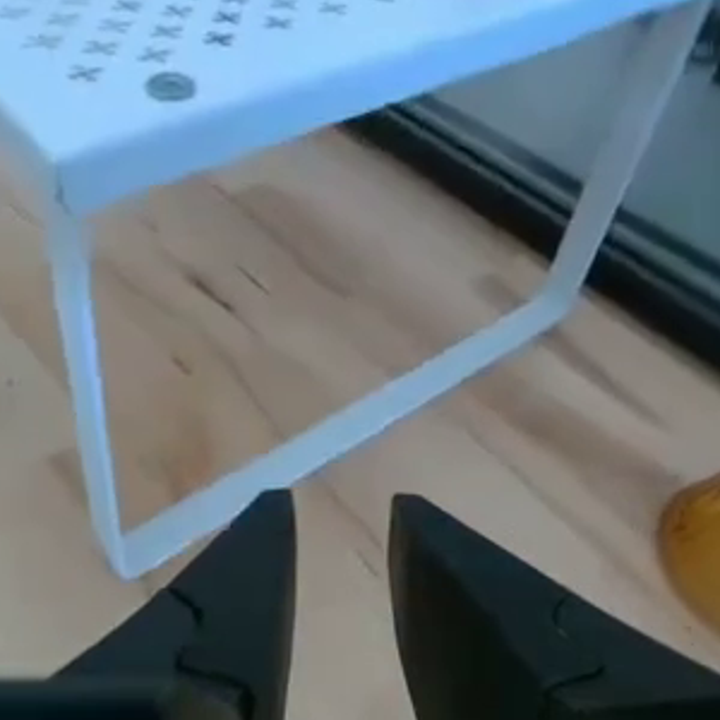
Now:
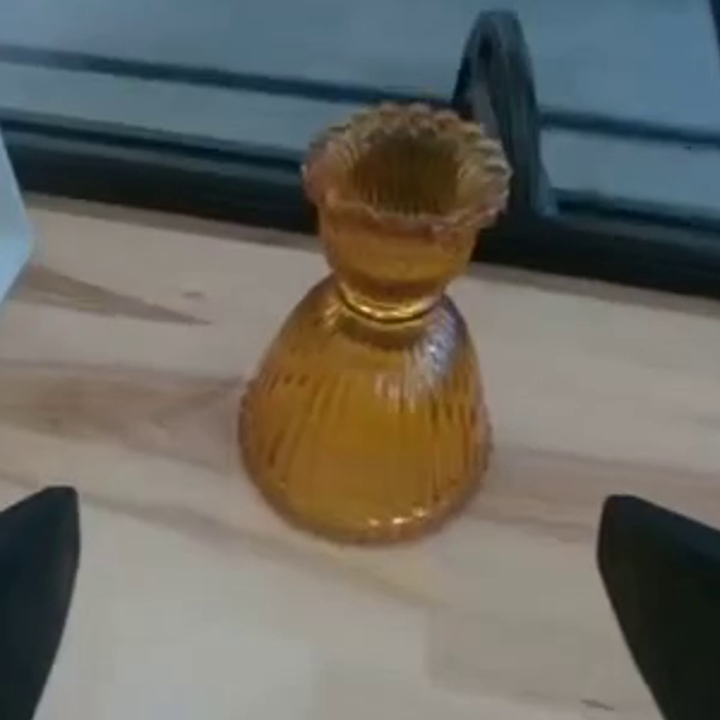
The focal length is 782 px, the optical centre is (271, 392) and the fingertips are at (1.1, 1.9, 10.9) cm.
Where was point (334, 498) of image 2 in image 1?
[717, 594]
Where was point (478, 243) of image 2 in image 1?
out of view
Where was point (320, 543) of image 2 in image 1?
[689, 615]
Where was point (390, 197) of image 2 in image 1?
out of view
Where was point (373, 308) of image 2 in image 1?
out of view
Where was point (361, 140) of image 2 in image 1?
out of view
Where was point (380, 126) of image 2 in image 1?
out of view
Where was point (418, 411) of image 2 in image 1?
out of view
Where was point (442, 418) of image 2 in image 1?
out of view
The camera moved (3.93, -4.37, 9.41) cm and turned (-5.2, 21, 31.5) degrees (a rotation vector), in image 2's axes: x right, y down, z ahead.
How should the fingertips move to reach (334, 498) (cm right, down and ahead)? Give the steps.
Same point in image 1: (717, 594)
Lens distortion: small
With the camera's turn undone = (717, 594) rotated by (5.2, -21, -31.5) degrees = (415, 347)
Parallax in y = 347 − 498 = -151 px
Pixels from centre = 347 − 392 = -45 px
Depth = (focal length × move down − pixels from centre × move ahead) / parallax = (782 × (-4.37) − (-45) × 9.41) / (-151) = (-3417.34 − (-423.45)) / (-151) = -2993.89 / (-151) = 19.8 cm
Right of the camera = (x − centre x) × depth / focal length = (334 − 271) × 19.8 / 782 = 1.6 cm
Down from the camera = (y − centre y) × depth / focal length = (498 − 392) × 19.8 / 782 = 2.7 cm
From the fingertips = (right, down, depth) − fingertips = (1.6, 2.7, 19.8) − (1.1, 1.9, 10.9) = (0.5, 0.8, 8.9) cm
Between the fingers? no
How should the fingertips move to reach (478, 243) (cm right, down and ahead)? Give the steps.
Same point in image 1: out of view, so can't triangulate
Depth ≈ 25.1 cm
Right of the camera = (x − centre x) × depth / focal length = (478 − 271) × 25.1 / 782 = 6.6 cm
Down from the camera = (y − centre y) × depth / focal length = (243 − 392) × 25.1 / 782 = -4.8 cm
From the fingertips = (right, down, depth) − fingertips = (6.6, -4.8, 25.1) − (1.1, 1.9, 10.9) = (5.5, -6.7, 14.2) cm
Between the fingers? no
